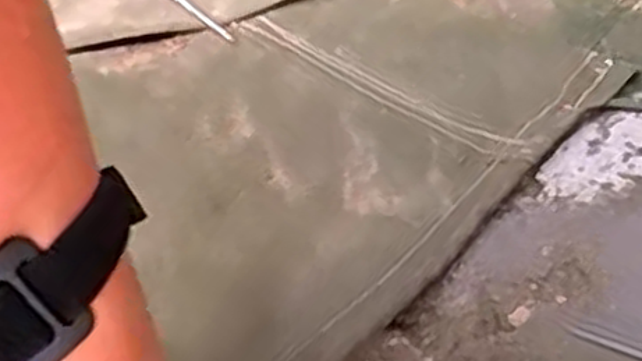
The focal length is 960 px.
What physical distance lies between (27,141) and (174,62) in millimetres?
456

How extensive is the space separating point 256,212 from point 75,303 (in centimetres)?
32.4

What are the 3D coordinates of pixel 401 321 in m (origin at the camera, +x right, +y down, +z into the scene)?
(0.046, 0.079, 0.541)

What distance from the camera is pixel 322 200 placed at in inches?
24.01

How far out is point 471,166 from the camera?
0.606 metres

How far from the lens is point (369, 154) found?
62.6 cm

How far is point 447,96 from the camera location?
0.654 m

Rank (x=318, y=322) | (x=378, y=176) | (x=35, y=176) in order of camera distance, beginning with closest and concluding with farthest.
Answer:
1. (x=35, y=176)
2. (x=318, y=322)
3. (x=378, y=176)

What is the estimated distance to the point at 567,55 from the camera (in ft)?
2.133

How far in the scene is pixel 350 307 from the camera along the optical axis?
53.8 centimetres

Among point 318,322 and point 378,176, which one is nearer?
point 318,322

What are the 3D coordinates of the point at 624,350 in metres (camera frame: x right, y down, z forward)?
(0.150, 0.085, 0.465)

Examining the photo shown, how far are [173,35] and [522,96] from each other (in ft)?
0.877

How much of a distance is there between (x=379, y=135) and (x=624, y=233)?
185 mm

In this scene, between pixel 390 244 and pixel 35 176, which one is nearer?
pixel 35 176

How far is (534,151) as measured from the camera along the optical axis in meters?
0.595

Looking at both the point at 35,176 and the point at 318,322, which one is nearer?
the point at 35,176

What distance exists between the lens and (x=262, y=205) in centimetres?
61.0

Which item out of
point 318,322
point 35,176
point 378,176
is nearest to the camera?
point 35,176

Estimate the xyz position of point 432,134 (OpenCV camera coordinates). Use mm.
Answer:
(74, -31, 634)

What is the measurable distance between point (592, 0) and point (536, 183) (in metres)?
0.188

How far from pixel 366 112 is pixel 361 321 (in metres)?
0.180

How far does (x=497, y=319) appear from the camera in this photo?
0.513 m
